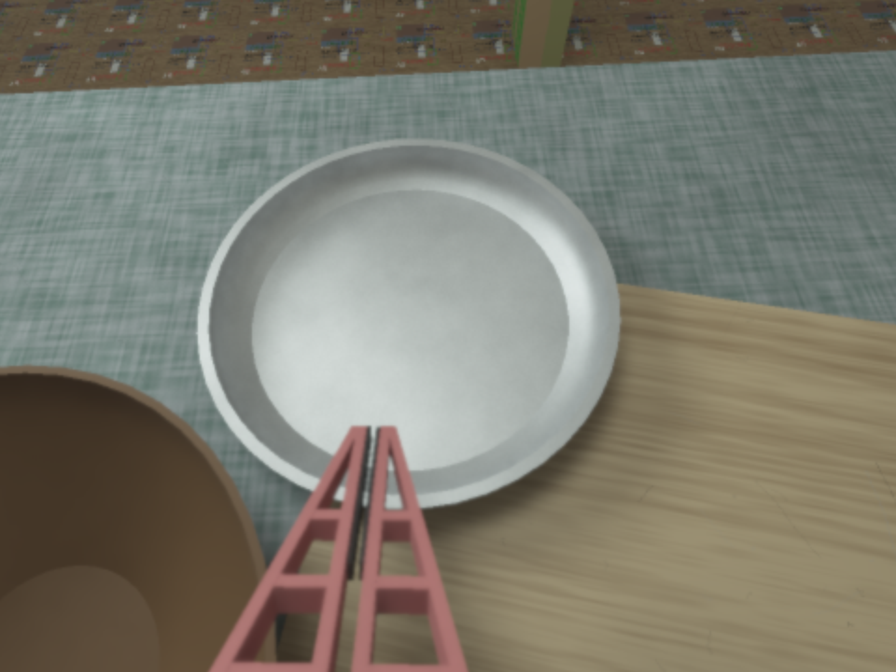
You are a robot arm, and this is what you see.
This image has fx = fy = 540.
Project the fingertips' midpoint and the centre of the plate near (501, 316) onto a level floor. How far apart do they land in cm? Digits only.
6.5
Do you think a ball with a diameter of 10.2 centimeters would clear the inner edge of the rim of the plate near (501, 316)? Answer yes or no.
Yes.
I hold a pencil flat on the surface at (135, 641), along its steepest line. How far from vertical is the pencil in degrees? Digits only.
90
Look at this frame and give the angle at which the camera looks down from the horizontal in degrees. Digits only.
64
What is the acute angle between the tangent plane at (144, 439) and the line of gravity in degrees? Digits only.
37
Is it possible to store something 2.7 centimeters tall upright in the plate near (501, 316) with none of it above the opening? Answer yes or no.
No.
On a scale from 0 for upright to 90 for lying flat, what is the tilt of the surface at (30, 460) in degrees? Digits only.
45
